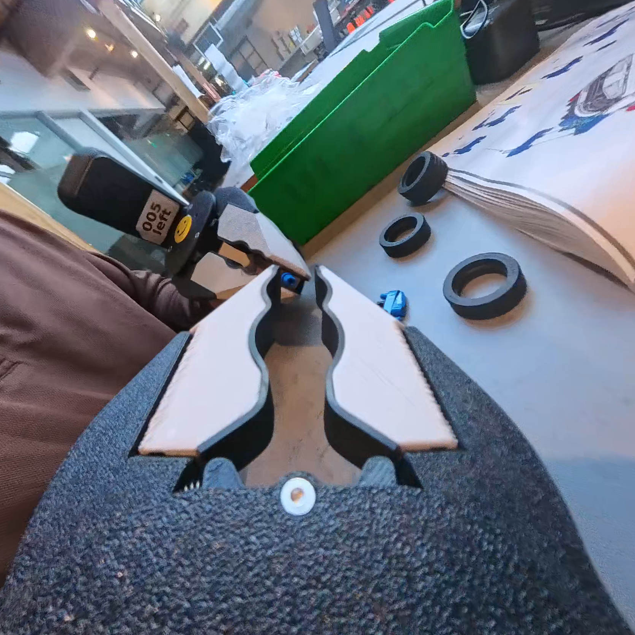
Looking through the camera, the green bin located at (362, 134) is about 0.34m away.
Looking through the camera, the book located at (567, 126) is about 0.19m away.
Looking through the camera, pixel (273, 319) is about 0.35m away.
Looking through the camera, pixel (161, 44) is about 4.54m away.
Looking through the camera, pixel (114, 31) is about 4.10m away.
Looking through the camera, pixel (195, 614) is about 0.04m away.
